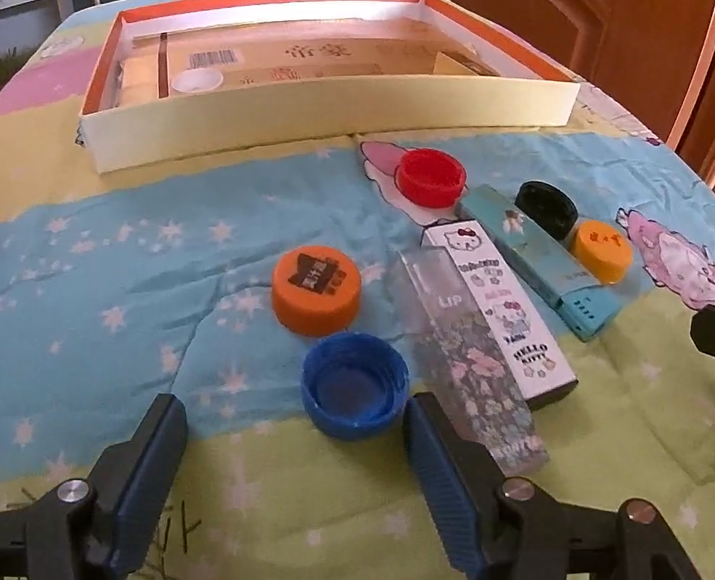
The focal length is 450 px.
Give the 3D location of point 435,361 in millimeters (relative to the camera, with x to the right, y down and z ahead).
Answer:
(23, 20, 126)

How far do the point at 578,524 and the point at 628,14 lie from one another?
71.7 centimetres

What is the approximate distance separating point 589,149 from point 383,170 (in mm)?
157

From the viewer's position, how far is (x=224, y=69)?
0.258 meters

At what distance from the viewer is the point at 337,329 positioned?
0.143m

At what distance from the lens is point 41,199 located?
0.169 meters

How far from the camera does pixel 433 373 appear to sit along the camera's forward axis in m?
0.128

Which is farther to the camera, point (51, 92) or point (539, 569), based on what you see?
point (51, 92)

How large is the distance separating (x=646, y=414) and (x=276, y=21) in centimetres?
40.2

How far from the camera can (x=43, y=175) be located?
0.181m

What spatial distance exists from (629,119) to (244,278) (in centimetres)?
35.9

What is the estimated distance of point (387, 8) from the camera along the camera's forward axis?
0.378 meters

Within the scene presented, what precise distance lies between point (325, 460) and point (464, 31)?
37.5 centimetres

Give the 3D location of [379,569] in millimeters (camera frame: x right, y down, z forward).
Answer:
(8, 71, 98)

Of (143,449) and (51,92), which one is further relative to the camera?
(51,92)

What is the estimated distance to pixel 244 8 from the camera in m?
0.335

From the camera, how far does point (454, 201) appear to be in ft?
0.631

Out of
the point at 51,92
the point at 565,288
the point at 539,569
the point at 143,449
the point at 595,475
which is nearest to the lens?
the point at 539,569

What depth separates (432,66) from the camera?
0.990 feet

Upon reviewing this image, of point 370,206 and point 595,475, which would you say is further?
point 370,206

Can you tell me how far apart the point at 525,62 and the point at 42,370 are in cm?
35.2

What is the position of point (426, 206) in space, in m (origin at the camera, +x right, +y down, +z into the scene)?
(0.031, -0.036, 0.192)

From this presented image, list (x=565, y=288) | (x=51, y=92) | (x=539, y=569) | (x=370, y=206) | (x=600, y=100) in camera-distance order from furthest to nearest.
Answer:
(x=600, y=100) → (x=51, y=92) → (x=370, y=206) → (x=565, y=288) → (x=539, y=569)
